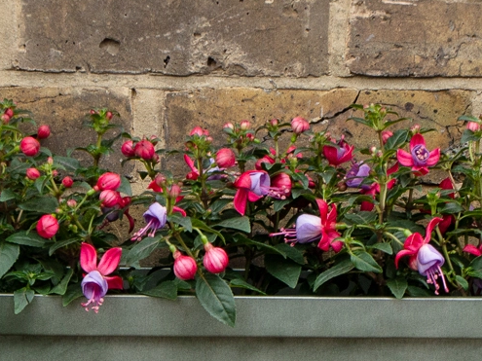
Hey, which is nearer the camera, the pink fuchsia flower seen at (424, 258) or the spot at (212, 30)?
That would be the pink fuchsia flower seen at (424, 258).

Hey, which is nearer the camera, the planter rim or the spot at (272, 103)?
That would be the planter rim.

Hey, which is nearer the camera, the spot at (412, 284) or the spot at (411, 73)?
That would be the spot at (412, 284).

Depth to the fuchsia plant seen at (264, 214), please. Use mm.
It's roughly 989 mm from the lens.

